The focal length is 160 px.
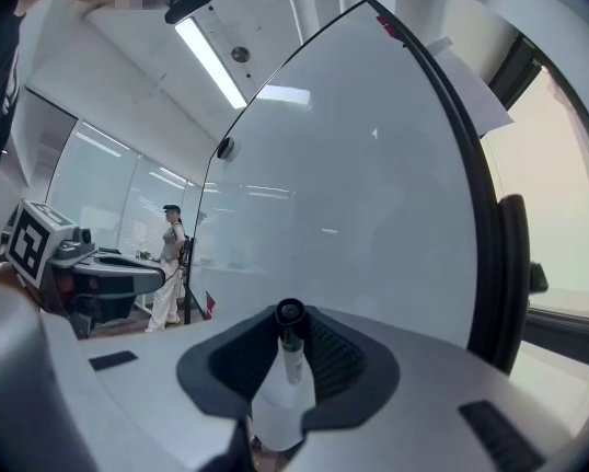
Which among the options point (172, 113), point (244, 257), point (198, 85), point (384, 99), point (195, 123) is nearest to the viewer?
point (384, 99)

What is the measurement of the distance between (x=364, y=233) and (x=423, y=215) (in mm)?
60

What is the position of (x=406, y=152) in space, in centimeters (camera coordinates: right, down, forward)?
(11.2, -8.1, 13.5)

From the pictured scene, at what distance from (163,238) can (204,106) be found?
2.318 m

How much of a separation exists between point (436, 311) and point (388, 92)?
0.243 m

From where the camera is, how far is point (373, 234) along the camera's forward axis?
0.156m

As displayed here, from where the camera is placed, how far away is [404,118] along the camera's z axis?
134mm

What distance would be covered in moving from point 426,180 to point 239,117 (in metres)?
0.831

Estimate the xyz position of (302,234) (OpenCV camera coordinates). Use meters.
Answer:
(0.012, -0.001, 0.234)

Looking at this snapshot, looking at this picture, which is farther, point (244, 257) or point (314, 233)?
point (244, 257)

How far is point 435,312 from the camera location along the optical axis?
0.105 m

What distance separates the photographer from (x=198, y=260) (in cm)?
77.3

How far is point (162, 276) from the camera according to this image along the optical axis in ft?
0.527

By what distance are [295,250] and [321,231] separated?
5.4 cm

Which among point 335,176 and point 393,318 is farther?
point 335,176

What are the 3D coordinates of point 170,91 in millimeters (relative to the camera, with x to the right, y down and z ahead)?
(-2025, -2329, 1717)

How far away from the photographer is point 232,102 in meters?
1.599

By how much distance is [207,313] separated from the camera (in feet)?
1.843

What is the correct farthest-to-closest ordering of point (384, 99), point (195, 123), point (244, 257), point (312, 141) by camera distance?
point (195, 123) → point (244, 257) → point (312, 141) → point (384, 99)

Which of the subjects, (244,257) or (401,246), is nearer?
(401,246)

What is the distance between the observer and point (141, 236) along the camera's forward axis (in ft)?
6.736

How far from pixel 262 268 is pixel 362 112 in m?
0.299

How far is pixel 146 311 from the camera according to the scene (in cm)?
177.2
